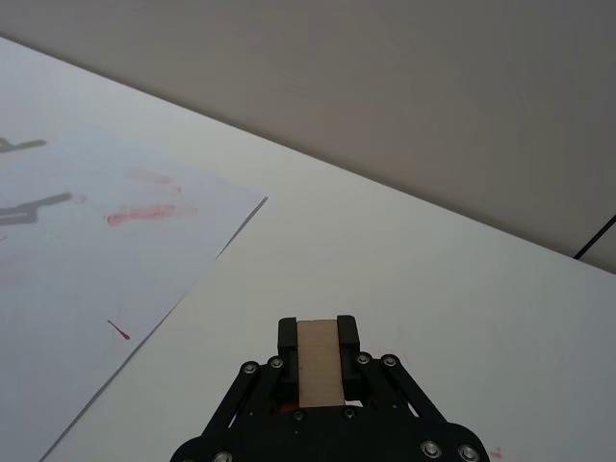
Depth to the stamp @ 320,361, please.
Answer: 15.0 centimetres
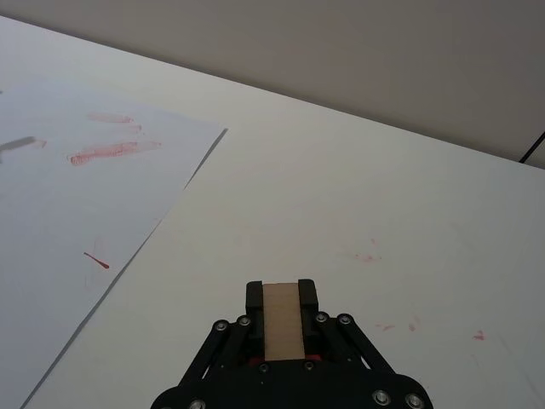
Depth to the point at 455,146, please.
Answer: 34.5 centimetres
